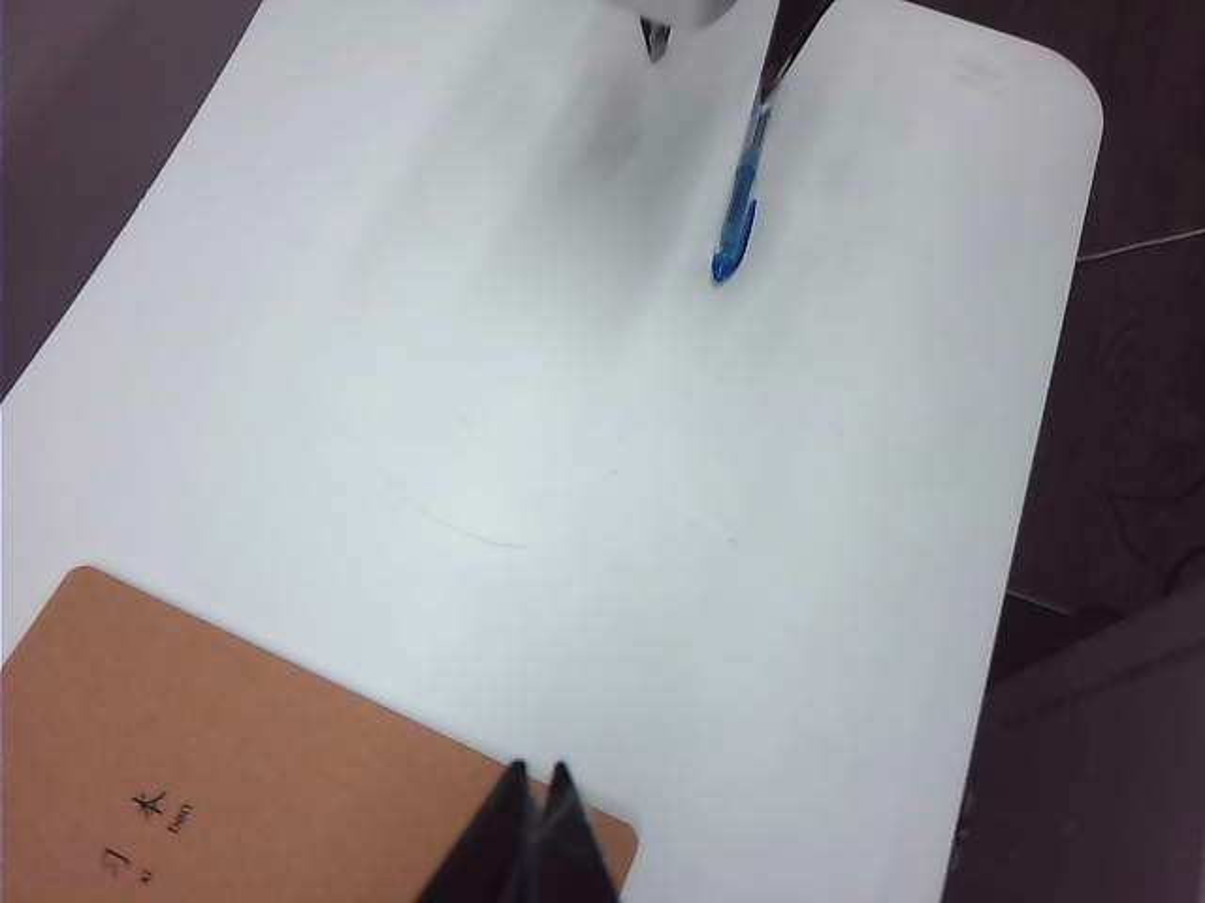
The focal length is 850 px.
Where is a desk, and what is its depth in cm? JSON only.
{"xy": [563, 433], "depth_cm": 38.6}
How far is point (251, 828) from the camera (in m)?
0.320
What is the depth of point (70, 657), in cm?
34.0
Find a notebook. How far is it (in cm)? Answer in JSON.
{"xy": [224, 755], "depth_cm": 33.0}
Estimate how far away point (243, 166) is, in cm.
43.1
